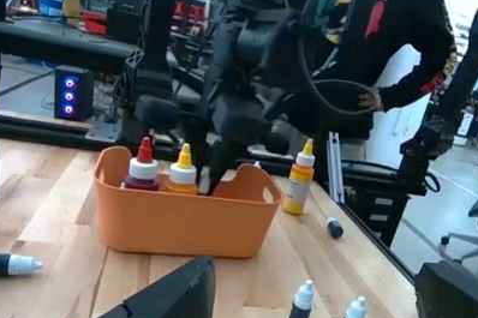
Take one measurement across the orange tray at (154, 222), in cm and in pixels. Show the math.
Real size ≈ 18.7 cm
Edges: (96, 195), (271, 220)
Apparent size = sqrt((271 - 96)^2 + (220 - 195)^2) = 177 px
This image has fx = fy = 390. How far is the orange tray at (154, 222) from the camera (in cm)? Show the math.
Depth = focal length * real size / apparent size = 390 * 18.7 / 177 = 41.2 cm
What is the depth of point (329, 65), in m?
0.746
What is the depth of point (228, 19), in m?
0.398
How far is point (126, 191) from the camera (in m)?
0.391
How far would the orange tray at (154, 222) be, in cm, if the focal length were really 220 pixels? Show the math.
Depth = focal length * real size / apparent size = 220 * 18.7 / 177 = 23.2 cm
